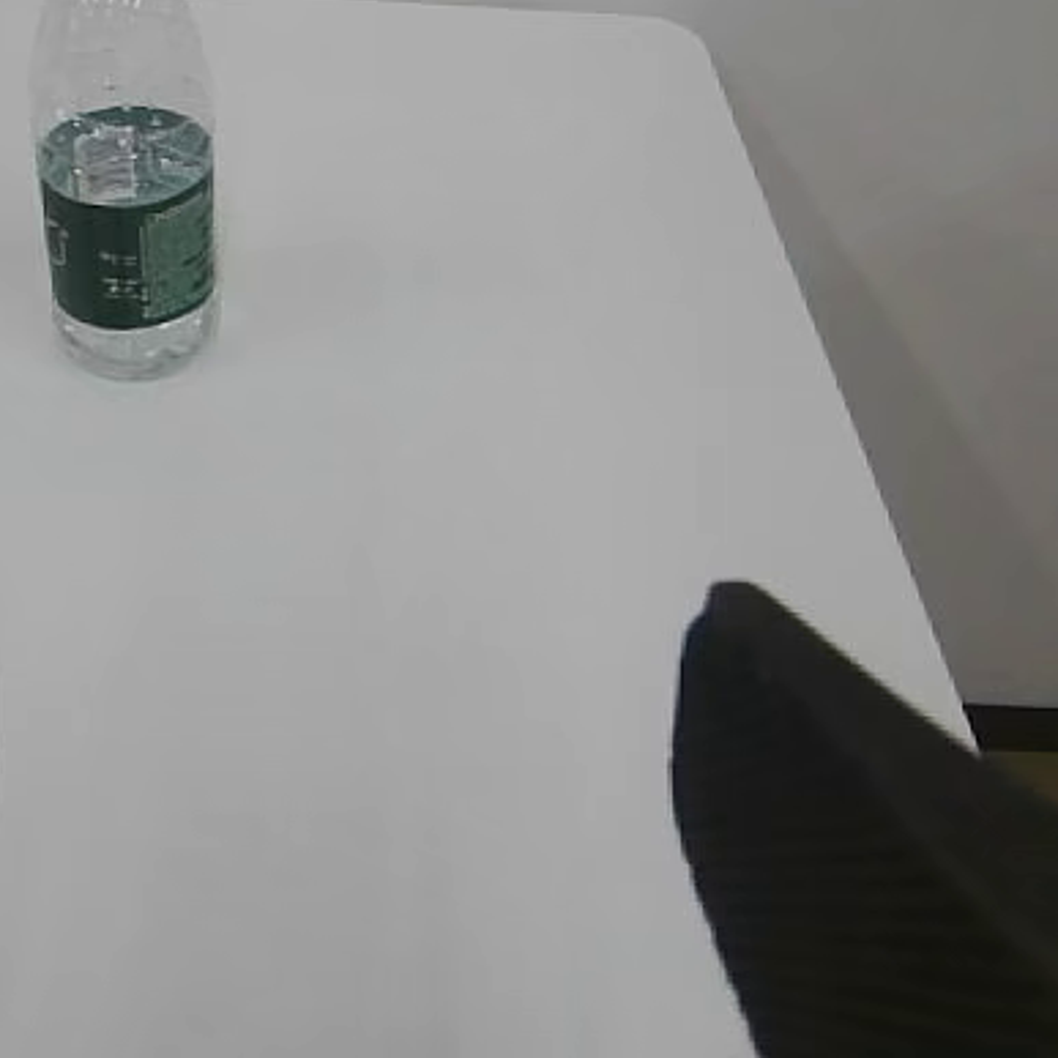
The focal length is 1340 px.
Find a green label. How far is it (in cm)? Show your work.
Pixel: (129, 266)
Edges: (51, 261), (211, 245)
Apparent size = √((211 − 51)² + (261 − 245)²) = 161 px
True size ≈ 5.7 cm
Depth = focal length × true size / apparent size = 1340 × 5.7 / 161 = 47.4 cm
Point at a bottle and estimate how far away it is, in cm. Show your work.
Pixel: (118, 72)
Edges: (33, 129), (210, 120)
Apparent size = √((210 − 33)² + (129 − 120)²) = 177 px
True size ≈ 5.9 cm
Depth = focal length × true size / apparent size = 1340 × 5.9 / 177 = 44.7 cm
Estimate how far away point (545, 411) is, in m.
0.502
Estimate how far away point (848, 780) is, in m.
0.094
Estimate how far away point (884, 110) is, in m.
0.747
